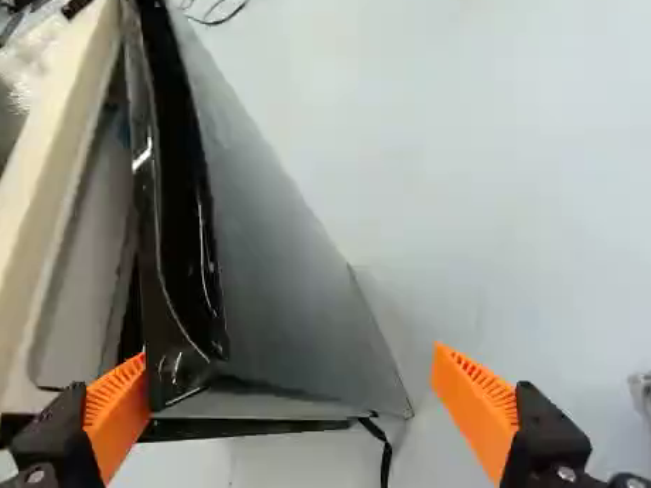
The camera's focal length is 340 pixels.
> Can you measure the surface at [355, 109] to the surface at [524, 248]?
My estimate is 77.7 cm.
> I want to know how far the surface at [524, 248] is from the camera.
Around 90.4 cm.
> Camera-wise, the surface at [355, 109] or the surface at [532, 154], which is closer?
The surface at [532, 154] is in front.
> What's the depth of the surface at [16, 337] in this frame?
Approximately 18.7 cm.
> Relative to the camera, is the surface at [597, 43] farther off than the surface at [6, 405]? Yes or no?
yes
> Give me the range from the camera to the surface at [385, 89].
132.9 cm or so.
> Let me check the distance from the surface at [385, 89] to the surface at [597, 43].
I get 65.0 cm.
